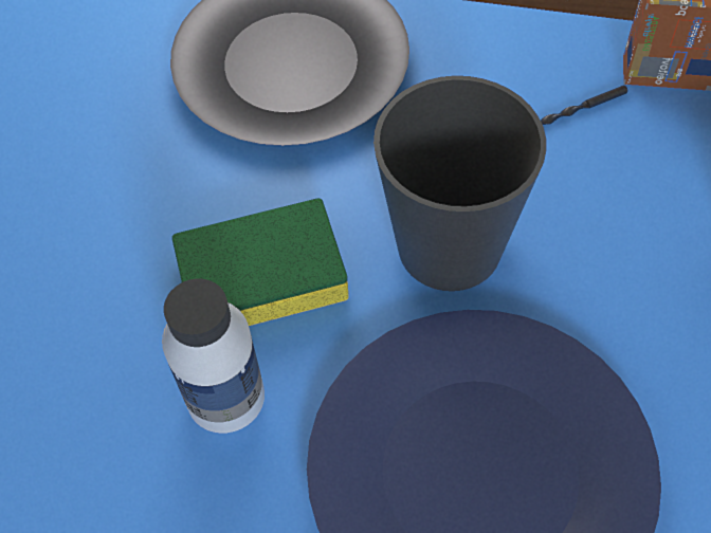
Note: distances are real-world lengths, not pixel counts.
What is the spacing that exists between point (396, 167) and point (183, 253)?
0.431 ft

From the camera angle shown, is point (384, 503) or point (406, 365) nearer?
point (384, 503)

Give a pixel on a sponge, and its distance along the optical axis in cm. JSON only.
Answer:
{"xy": [268, 260], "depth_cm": 57.6}

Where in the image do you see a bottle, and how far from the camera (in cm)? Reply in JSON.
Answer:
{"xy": [212, 356], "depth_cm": 48.4}

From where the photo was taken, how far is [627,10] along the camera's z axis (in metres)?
1.798

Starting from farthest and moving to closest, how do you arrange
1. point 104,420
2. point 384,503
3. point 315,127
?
1. point 315,127
2. point 104,420
3. point 384,503

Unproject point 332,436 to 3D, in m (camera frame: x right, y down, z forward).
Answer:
(-0.012, 0.090, 0.534)

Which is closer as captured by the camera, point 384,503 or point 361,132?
point 384,503

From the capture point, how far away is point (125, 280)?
0.603 m

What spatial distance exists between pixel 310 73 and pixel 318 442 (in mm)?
267

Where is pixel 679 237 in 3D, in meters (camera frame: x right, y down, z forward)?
(0.194, -0.017, 0.608)

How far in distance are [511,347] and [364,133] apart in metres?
0.181

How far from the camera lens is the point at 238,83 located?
2.219ft

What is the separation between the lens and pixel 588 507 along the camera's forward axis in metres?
0.517

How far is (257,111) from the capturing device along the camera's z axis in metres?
0.659

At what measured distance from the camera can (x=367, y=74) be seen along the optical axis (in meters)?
0.670

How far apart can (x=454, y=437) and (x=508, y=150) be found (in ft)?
0.526

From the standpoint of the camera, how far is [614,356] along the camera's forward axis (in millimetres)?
568

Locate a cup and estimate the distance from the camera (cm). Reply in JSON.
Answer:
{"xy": [456, 166], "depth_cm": 59.4}

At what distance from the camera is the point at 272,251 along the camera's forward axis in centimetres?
58.0
